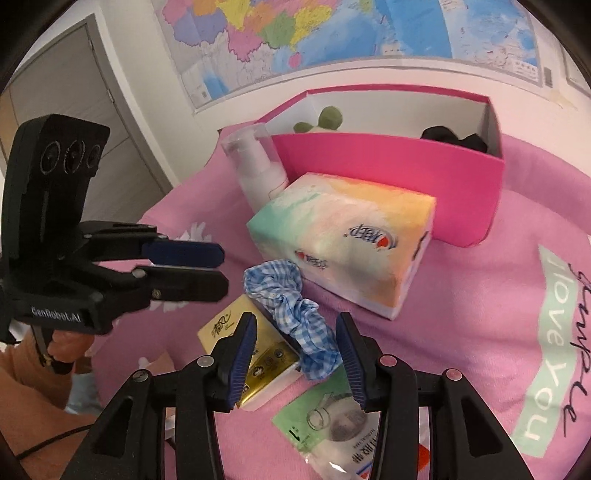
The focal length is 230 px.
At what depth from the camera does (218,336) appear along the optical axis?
0.149 m

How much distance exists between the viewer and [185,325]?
0.640 ft

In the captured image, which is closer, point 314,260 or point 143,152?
point 314,260

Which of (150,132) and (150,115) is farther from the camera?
(150,132)

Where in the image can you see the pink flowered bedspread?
(509, 206)

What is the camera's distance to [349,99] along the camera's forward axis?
273 mm

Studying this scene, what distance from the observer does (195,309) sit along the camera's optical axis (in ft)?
0.675

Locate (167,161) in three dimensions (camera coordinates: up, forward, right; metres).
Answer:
(0.632, 1.187, -0.840)

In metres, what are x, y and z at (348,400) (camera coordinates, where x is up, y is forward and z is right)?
(-0.082, 0.111, 0.029)

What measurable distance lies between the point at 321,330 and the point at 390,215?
8.4 centimetres

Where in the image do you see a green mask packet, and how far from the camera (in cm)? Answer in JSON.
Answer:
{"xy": [332, 417], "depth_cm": 10.7}

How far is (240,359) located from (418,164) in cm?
16.0

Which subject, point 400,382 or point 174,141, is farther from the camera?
point 174,141

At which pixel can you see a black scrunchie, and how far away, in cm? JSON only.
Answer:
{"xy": [454, 138], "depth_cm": 16.8}

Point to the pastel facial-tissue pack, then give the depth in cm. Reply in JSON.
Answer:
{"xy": [343, 251], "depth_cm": 13.1}

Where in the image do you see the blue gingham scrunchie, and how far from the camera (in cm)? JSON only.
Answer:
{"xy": [288, 306], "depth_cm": 11.4}

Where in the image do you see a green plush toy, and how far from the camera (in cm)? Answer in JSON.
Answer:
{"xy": [325, 118], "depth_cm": 22.3}

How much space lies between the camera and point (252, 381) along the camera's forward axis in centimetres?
12.1

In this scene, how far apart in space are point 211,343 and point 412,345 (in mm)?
139

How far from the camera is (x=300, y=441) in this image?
10.4 cm

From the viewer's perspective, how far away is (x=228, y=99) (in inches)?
19.00

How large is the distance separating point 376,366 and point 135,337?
256 mm

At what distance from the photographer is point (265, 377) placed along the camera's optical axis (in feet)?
0.397
